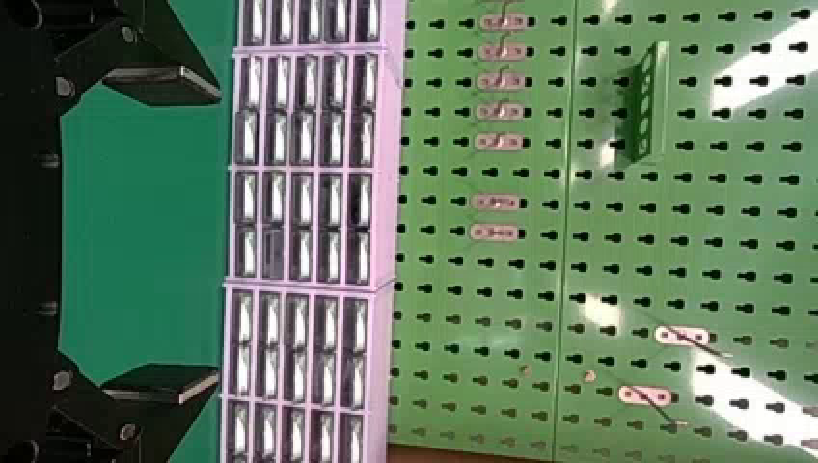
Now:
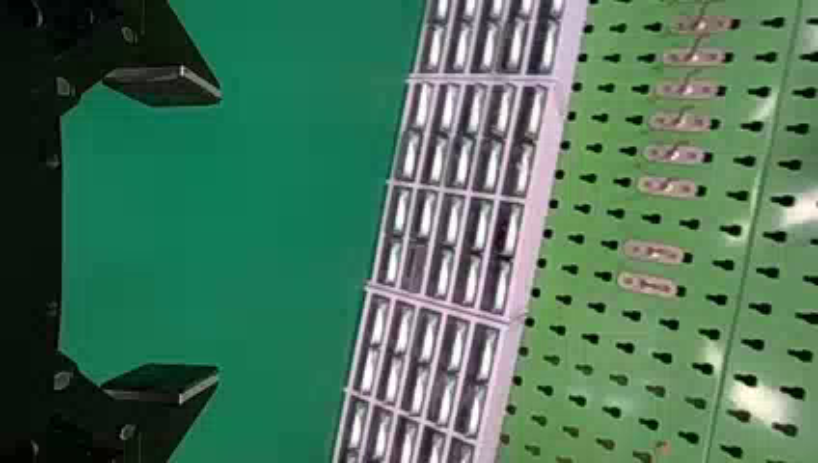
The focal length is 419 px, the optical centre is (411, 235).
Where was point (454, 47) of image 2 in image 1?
[277, 17]
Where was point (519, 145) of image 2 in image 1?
[360, 115]
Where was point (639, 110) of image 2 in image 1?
[467, 73]
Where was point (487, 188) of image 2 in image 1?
[333, 161]
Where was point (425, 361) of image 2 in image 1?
[300, 346]
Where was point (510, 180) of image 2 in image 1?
[355, 151]
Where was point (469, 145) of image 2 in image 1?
[309, 120]
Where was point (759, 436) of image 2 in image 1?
[591, 341]
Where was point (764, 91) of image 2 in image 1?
[561, 51]
